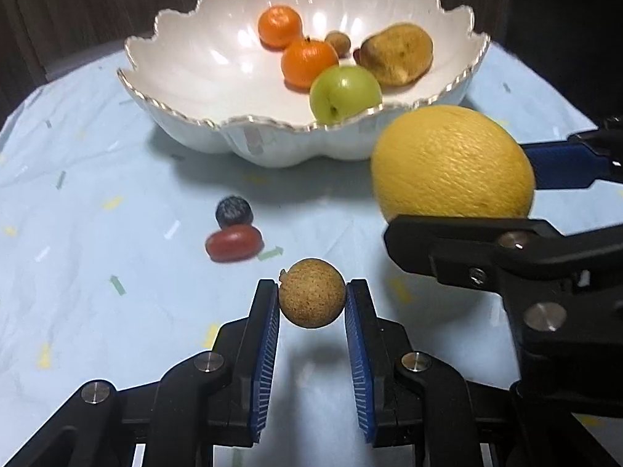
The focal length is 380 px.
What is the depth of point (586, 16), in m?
0.48
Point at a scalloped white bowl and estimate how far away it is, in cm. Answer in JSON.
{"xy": [204, 75], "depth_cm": 32.6}
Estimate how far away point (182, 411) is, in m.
0.06
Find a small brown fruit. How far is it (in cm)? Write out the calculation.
Location: (310, 288)
Opposite edges: (312, 258), (312, 328)
Size in the image = 328 - 258 = 70 px
Actual size ~ 2.2 cm
Depth = focal length * actual size / size in the image = 380 * 2.2 / 70 = 11.9 cm
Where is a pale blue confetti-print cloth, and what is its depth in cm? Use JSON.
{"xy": [77, 269], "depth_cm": 19.6}
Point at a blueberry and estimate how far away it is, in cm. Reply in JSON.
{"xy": [231, 211], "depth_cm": 21.3}
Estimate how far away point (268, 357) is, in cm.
9.2
